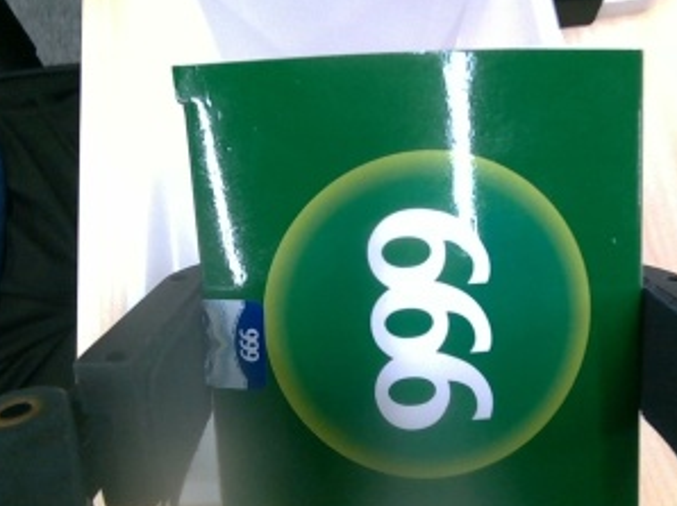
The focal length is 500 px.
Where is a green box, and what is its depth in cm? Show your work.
Pixel: (416, 180)
Opposite edges: (205, 290), (639, 290)
Span in pixels = 639 - 205 = 434 px
True span: about 7.3 cm
Distance from the camera = focal length * true span / span in pixels = 500 * 7.3 / 434 = 8.4 cm
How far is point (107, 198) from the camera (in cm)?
32.0
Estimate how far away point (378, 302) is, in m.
0.08
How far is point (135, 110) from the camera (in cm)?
33.7
